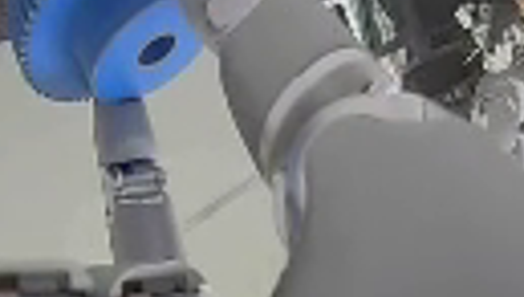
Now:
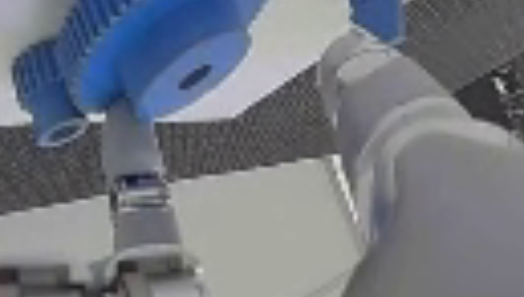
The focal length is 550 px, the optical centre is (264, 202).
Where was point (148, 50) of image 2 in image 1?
moved
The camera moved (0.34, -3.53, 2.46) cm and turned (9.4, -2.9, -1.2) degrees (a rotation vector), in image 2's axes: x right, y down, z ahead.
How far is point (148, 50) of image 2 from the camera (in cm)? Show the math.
In image 1: it moved, so can't triangulate
Depth ≈ 13.4 cm
